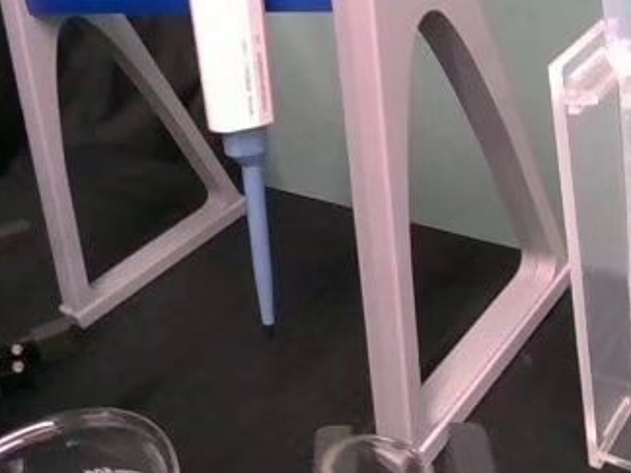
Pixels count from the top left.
the spot at (197, 390) camera distance:
46.6 centimetres
real distance the spot at (394, 384) to the spot at (197, 390):
16.1 centimetres
the spot at (178, 324) distance from viewpoint:
52.6 centimetres
the spot at (293, 436) depth from viewpoint:
41.5 centimetres
